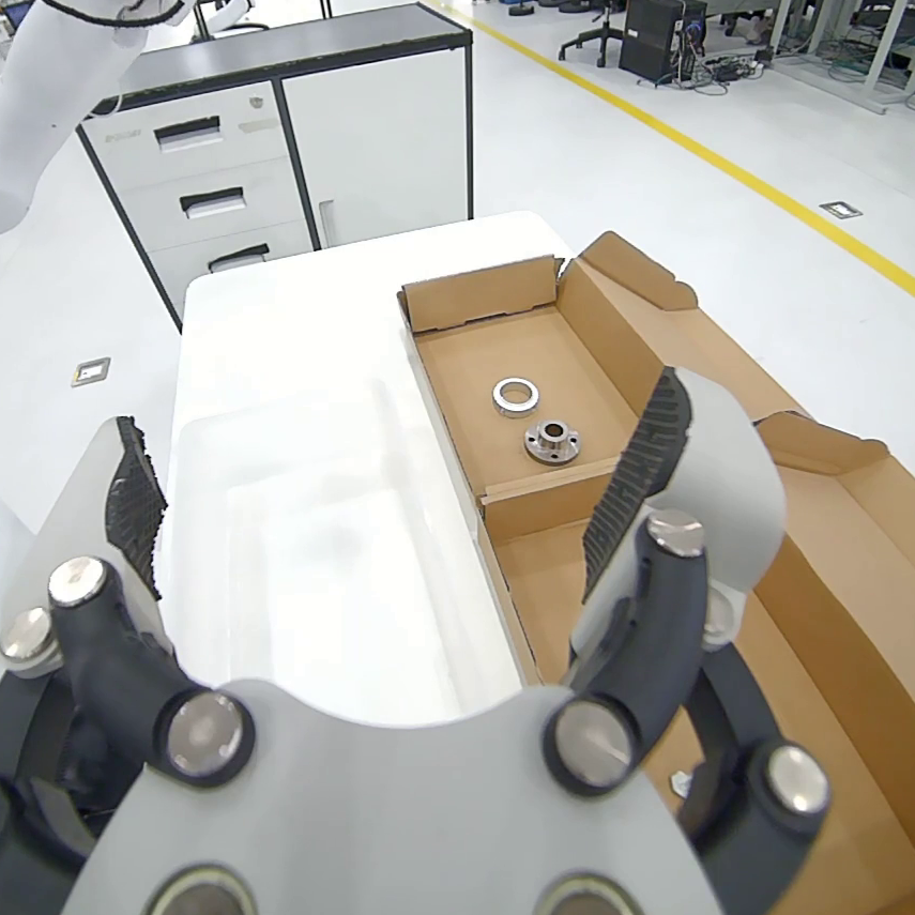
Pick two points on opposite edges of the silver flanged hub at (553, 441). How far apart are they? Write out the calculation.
Actual size ≈ 5.6 cm
Edge pixels: (524, 441), (579, 441)
Apparent size = 579 - 524 = 55 px
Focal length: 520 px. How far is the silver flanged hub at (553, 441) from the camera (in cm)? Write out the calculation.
Depth = focal length · actual size / apparent size = 520 · 5.6 / 55 = 52.9 cm
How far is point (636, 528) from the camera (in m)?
0.079
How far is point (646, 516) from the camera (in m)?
0.080
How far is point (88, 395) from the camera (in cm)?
168.8
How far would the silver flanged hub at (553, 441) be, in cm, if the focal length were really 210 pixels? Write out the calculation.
Depth = focal length · actual size / apparent size = 210 · 5.6 / 55 = 21.4 cm
